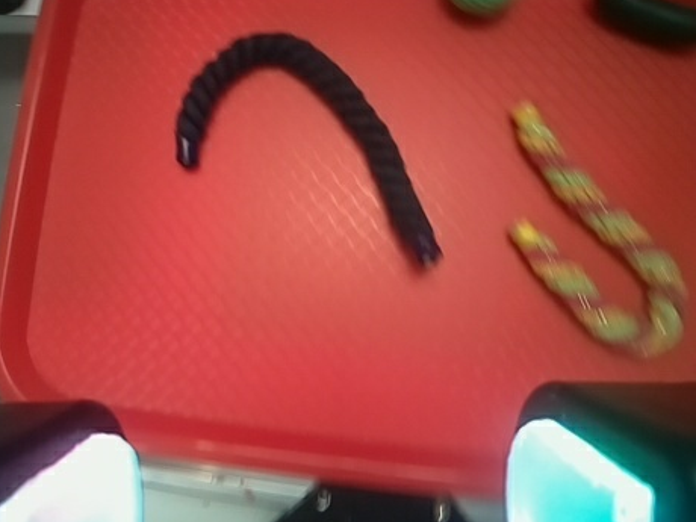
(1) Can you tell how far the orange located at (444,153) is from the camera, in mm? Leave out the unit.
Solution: No orange visible.
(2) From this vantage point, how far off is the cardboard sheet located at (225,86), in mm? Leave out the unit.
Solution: Not found.
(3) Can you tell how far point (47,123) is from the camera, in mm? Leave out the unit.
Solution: 272
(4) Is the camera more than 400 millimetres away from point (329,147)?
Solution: No.
